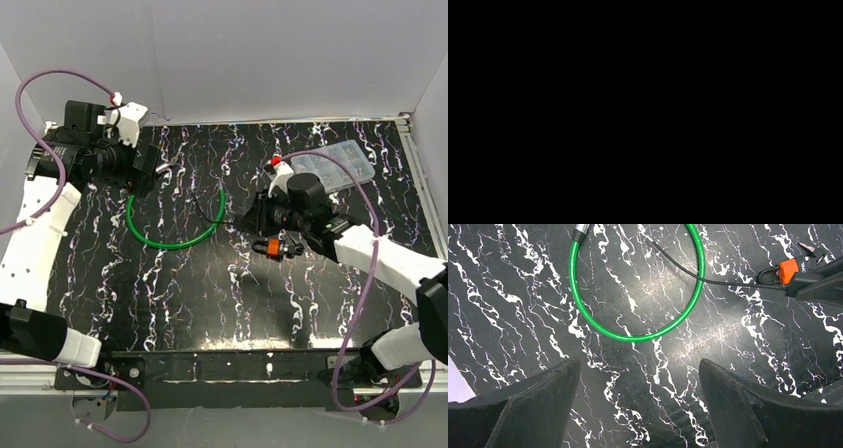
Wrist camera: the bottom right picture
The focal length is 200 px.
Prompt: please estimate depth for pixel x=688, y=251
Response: 39.1 centimeters

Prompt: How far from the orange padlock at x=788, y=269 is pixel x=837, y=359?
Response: 22.5 centimeters

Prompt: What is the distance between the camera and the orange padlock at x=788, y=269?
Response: 37.7 centimeters

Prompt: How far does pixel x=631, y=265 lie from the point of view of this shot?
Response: 39.4 centimeters

